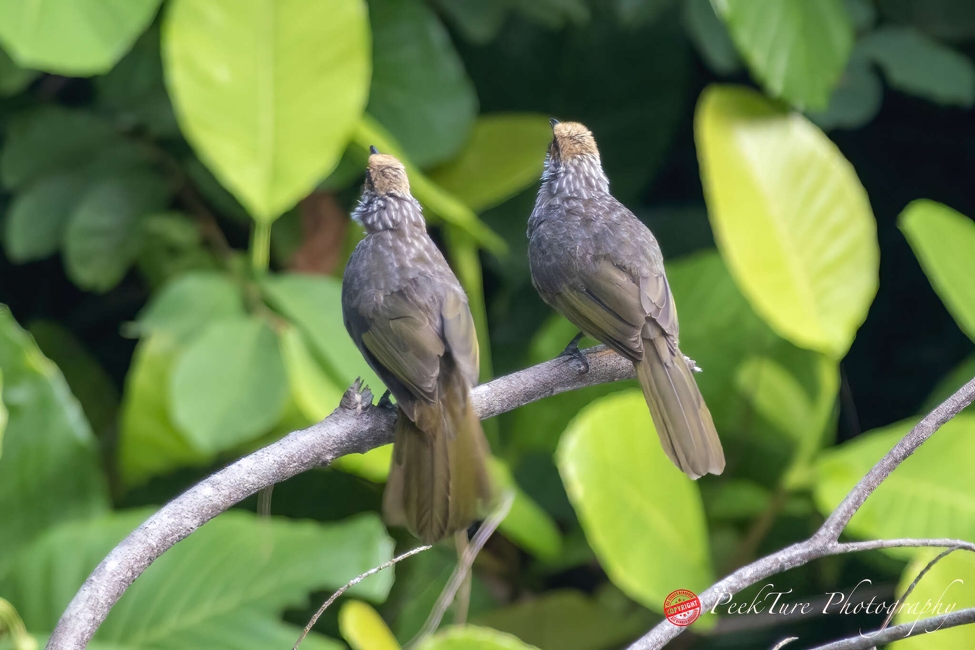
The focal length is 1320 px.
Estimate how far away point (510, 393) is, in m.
0.741
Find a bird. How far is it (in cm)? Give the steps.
Position in the image: (418, 358)
Edges: (374, 147), (451, 533)
Span in pixels = sqrt((451 - 374)**2 + (533 - 147)**2) = 394 px
Physical span ~ 20.5 cm
Depth = focal length * physical span / span in pixels = 1320 * 20.5 / 394 = 68.7 cm
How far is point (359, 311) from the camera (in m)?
0.697
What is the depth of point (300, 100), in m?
0.984
